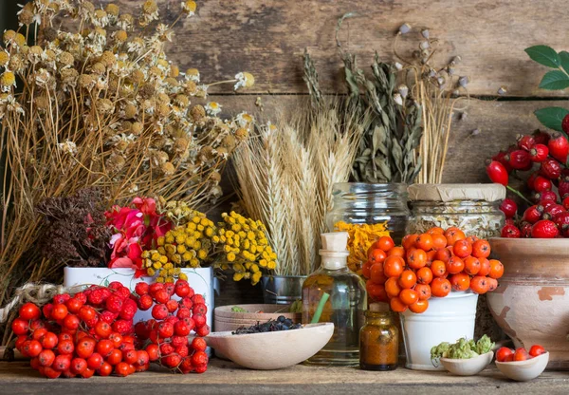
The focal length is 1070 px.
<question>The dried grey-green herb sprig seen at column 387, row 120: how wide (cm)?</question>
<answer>4.9 cm.</answer>
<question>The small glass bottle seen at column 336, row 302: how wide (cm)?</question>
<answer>4.8 cm.</answer>
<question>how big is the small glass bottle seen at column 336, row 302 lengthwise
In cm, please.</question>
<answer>10.0 cm.</answer>
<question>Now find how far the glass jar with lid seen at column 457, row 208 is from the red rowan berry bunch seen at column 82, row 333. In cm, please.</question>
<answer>29.8 cm.</answer>
